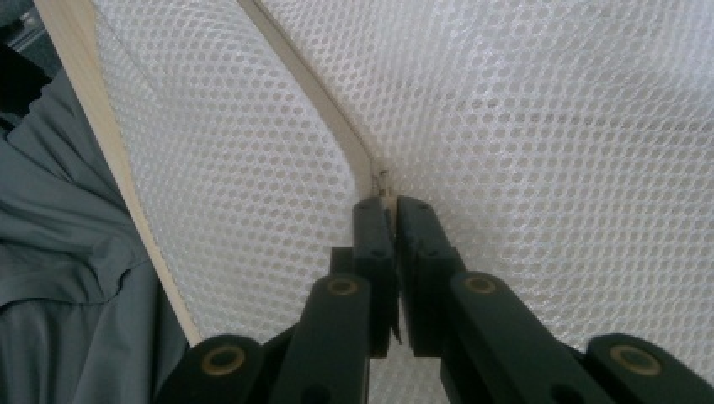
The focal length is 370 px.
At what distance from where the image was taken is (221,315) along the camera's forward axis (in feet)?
0.363

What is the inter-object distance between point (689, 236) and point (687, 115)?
42mm

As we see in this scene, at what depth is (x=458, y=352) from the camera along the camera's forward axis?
0.066m

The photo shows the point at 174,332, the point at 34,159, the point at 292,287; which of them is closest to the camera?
the point at 292,287

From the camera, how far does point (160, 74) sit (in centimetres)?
11.5

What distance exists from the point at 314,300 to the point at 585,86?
10.7 cm

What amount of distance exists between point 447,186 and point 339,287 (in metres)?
0.063

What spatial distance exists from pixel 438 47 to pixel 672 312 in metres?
0.118

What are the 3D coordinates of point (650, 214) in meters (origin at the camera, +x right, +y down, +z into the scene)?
(0.100, 0.004, 0.123)

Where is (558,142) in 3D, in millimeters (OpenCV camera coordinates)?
(62, -18, 113)

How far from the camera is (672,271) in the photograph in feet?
0.402

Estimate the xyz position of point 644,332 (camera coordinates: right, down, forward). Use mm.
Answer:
(87, 40, 110)

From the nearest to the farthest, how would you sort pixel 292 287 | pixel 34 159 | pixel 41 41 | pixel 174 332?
pixel 292 287, pixel 174 332, pixel 34 159, pixel 41 41

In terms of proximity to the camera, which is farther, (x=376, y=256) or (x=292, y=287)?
(x=292, y=287)

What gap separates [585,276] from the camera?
123 millimetres

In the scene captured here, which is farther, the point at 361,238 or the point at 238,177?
the point at 238,177

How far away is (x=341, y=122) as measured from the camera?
110 mm

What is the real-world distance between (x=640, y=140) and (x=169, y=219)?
15.3 cm

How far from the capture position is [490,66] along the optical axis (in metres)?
0.117

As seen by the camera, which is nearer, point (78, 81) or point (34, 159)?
point (78, 81)

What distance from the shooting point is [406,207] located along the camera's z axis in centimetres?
9.3

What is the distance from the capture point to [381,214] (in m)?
0.089

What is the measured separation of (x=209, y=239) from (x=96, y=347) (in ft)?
0.538
